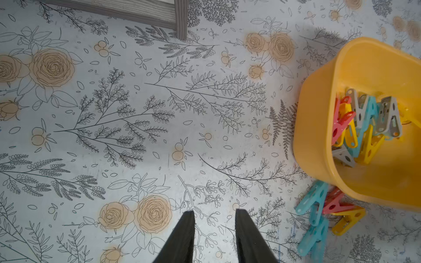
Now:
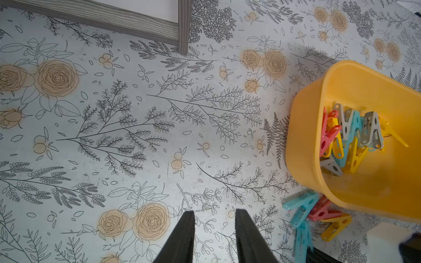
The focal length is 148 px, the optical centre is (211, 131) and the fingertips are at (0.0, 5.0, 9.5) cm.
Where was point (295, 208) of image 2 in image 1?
[304, 201]
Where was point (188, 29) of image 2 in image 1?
[187, 12]
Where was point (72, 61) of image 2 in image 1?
[67, 49]
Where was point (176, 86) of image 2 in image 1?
[176, 73]
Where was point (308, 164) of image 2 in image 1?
[318, 153]
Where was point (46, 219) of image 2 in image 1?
[47, 211]
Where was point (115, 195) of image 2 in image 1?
[115, 187]
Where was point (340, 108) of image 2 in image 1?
[354, 94]
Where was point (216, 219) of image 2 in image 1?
[220, 211]
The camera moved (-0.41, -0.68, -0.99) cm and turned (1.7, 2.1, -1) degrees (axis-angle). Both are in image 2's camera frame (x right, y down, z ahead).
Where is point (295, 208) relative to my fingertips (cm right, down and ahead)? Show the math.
Match in image 1: (304, 201)
Lens distortion: small
Without the rotation = (304, 201) rotated by (-1.7, -2.1, 1) degrees = (297, 206)
Shift in x = 297 - 295 = 2 px, too small to triangulate
Depth ≈ 21.4 cm
Right of the camera ≈ 12.1 cm
Down from the camera ≈ 10.5 cm
Offset = (right, down, depth) - fingertips = (12.1, 10.5, 21.4) - (0.0, 5.0, 9.5) = (12.1, 5.5, 11.9) cm
Would the fingertips close on that exact spot? no
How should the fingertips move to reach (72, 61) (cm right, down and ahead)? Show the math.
Match in image 1: (67, 49)
Lens distortion: small
Without the rotation = (67, 49) rotated by (-1.7, -2.1, 1) degrees = (60, 49)
Shift in x = 60 - 72 = -12 px
Pixels from centre = 60 - 211 = -151 px
Depth = (focal length * move right - pixels from centre * move ahead) / shift = (148 * (-0.41) - (-151) * (-0.99)) / (-12) = (-60.68 - 149.49) / (-12) = -210.17 / (-12) = 17.5 cm
Right of the camera ≈ -16.5 cm
Down from the camera ≈ -7.8 cm
Offset = (right, down, depth) - fingertips = (-16.5, -7.8, 17.5) - (0.0, 5.0, 9.5) = (-16.5, -12.8, 8.0) cm
Would the fingertips close on that exact spot? no
